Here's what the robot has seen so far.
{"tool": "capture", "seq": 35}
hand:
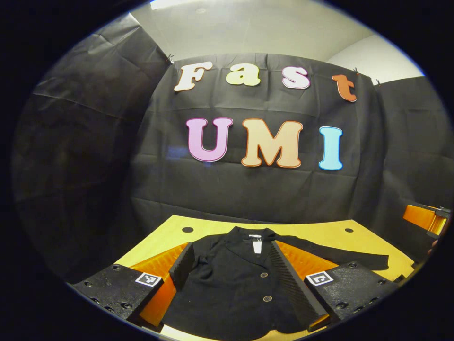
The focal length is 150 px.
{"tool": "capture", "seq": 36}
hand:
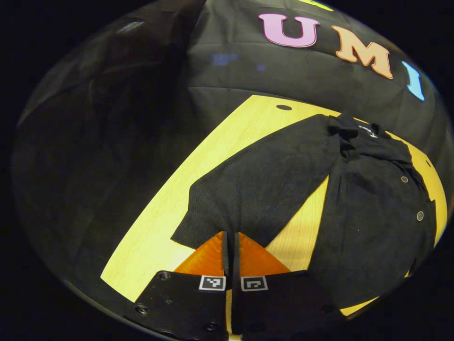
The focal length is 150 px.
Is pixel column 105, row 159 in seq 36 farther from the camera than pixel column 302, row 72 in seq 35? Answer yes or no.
No

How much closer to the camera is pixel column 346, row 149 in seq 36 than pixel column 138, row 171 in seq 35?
72.2 centimetres

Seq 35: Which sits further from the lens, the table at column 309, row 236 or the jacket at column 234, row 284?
The table

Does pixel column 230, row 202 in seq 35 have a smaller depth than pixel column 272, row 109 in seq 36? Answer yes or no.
No

